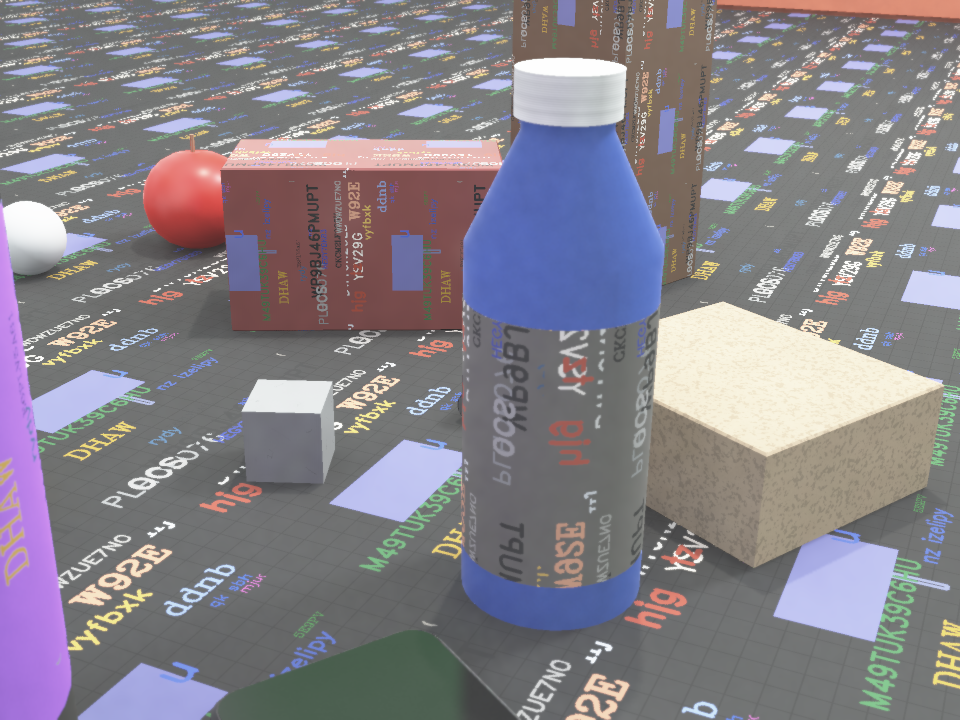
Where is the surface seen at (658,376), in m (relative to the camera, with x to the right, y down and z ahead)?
(0.064, 0.006, 0.426)

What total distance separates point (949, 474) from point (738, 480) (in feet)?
0.377

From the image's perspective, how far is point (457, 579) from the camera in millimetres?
380

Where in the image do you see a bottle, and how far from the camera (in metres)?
(559, 359), 0.321 metres

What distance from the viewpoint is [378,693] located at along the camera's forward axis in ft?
1.032

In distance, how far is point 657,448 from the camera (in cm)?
41.1

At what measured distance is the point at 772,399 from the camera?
40.8cm

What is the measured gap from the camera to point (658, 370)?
1.413ft

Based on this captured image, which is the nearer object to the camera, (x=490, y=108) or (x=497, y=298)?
(x=497, y=298)

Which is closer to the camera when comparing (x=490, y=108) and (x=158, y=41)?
(x=490, y=108)

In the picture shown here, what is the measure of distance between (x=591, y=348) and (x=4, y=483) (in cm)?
15.5

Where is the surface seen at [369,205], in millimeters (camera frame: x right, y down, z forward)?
(-52, -72, 555)

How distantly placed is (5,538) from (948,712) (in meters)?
0.245

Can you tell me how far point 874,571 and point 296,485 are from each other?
7.98 inches

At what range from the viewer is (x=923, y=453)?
42.9 cm

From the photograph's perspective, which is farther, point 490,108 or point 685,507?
point 490,108

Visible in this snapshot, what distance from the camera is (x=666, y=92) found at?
59.9 centimetres

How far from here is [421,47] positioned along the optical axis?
146.1 cm
